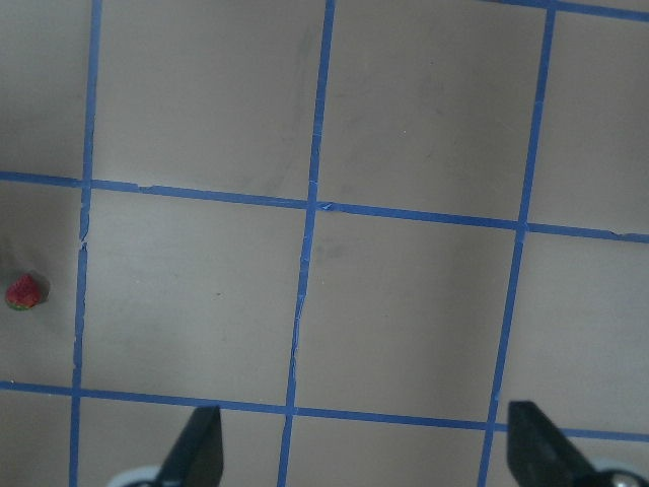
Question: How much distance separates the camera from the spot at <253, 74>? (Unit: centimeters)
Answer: I'd say 49.9 cm.

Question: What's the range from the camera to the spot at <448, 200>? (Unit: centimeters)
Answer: Maybe 52.1 cm.

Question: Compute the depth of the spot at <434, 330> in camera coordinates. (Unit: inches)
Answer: About 21.2 in from the camera.

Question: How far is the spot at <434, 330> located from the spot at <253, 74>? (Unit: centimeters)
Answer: Roughly 34.6 cm.

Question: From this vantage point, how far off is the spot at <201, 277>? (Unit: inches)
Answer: It's about 20.6 in away.

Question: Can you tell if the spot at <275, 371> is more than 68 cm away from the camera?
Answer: nope

